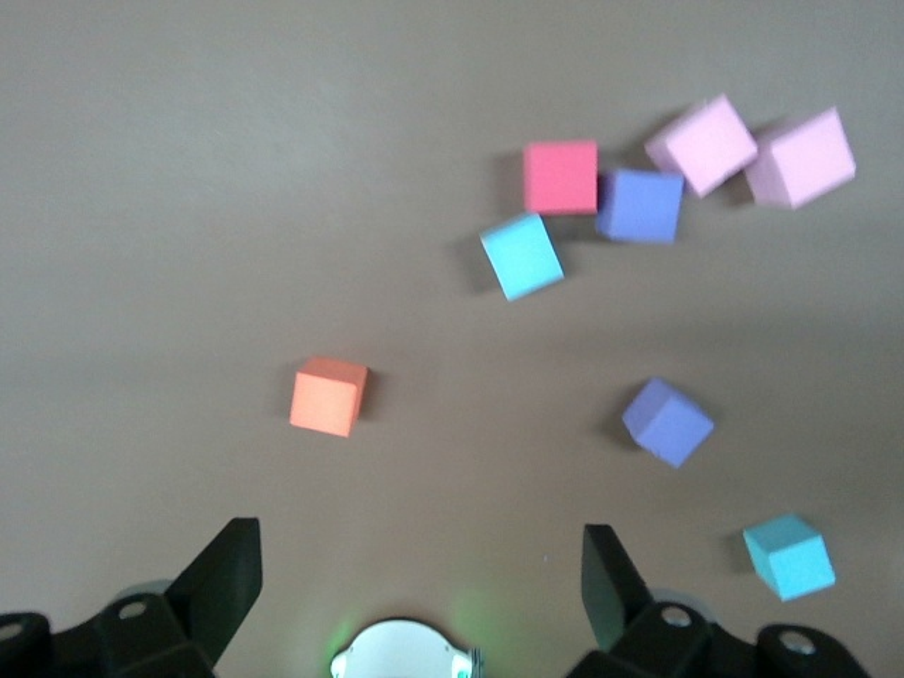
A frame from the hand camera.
Q: To push the stray blue block at (664, 420) off the nearer of the photo's left and right edges, which side of it do I poke, left or right?
A: left B: right
A: A
Q: If the pink block at (708, 144) slid sideways at a constant speed, which way, left or right, would get it out of the photo sooner?
A: right B: left
A: A
